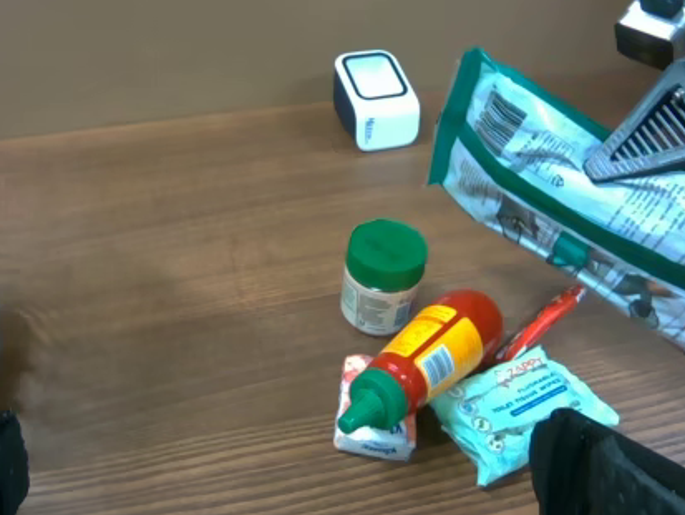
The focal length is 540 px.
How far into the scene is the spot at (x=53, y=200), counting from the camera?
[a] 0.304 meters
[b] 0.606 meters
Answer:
b
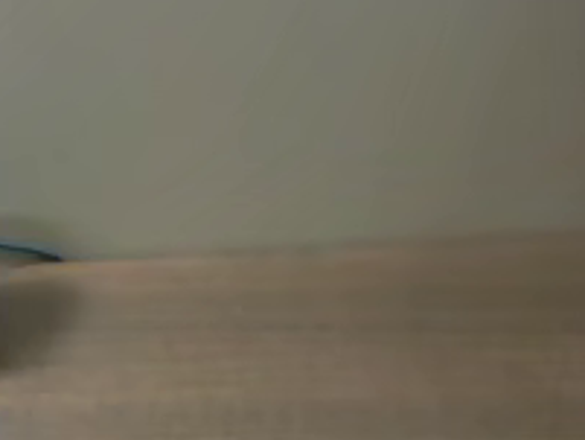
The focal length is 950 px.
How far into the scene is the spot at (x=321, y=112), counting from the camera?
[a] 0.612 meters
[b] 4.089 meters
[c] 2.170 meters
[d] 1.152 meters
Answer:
a
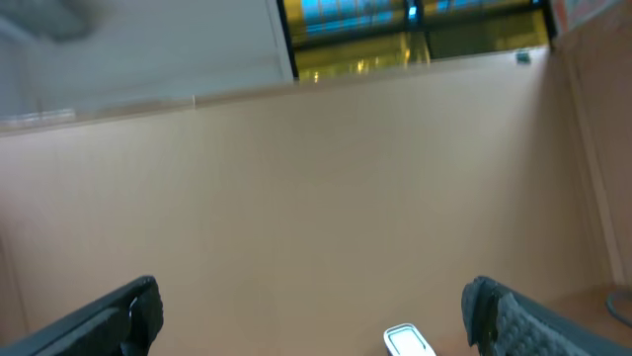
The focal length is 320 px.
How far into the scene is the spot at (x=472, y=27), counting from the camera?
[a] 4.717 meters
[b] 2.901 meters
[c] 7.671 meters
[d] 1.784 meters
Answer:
b
